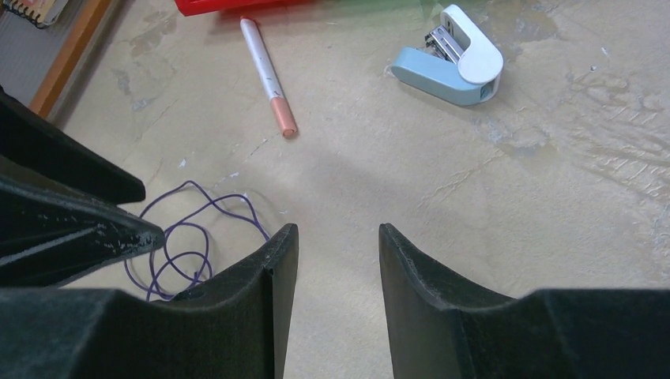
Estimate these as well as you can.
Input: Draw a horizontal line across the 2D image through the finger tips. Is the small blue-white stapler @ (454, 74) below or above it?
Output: In the 2D image, the small blue-white stapler @ (454, 74) is above the finger tips.
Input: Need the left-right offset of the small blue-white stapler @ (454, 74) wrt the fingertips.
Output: Just about 7.2 centimetres to the right.
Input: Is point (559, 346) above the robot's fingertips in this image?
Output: No.
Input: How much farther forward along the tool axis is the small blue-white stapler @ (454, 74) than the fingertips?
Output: Roughly 11.0 centimetres.
